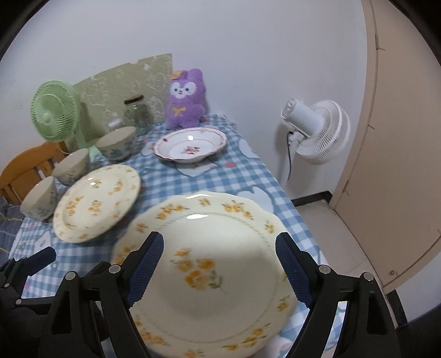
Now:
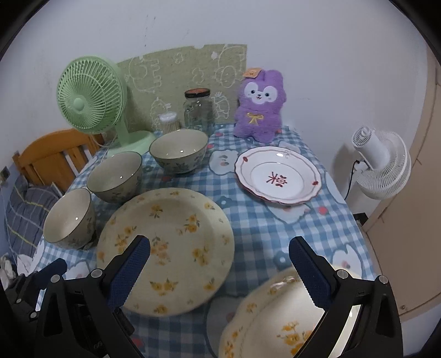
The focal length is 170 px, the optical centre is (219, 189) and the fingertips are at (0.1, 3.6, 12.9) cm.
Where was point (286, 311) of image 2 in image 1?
[178, 237]
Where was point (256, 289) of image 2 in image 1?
[144, 213]
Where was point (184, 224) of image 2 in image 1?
[113, 188]
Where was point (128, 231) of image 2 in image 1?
[77, 199]
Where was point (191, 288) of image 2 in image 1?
[105, 219]
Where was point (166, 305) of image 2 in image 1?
[87, 233]
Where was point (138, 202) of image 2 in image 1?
[85, 179]
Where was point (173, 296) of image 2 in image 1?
[92, 227]
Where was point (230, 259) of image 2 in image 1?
[134, 198]
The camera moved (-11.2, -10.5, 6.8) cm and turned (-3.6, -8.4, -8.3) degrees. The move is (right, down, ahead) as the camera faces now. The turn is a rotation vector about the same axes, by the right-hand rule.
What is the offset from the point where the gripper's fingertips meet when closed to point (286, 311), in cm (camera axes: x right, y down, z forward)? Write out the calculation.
Same point in image 1: (178, 237)
Lens distortion: too large to triangulate
Estimated depth ≈ 15.5 cm
Right of the camera ≈ 8.2 cm
Down from the camera ≈ 14.9 cm
From the fingertips = (right, down, depth) − fingertips = (8.2, 14.9, 15.5) − (0.1, 3.6, 12.9) = (8.1, 11.3, 2.6) cm
Between the fingers? no
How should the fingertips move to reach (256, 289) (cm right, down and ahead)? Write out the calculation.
Same point in image 1: (144, 213)
Lens distortion: too large to triangulate
Estimated depth ≈ 16.0 cm
Right of the camera ≈ 4.1 cm
Down from the camera ≈ 11.0 cm
From the fingertips = (right, down, depth) − fingertips = (4.1, 11.0, 16.0) − (0.1, 3.6, 12.9) = (4.0, 7.4, 3.1) cm
Between the fingers? no
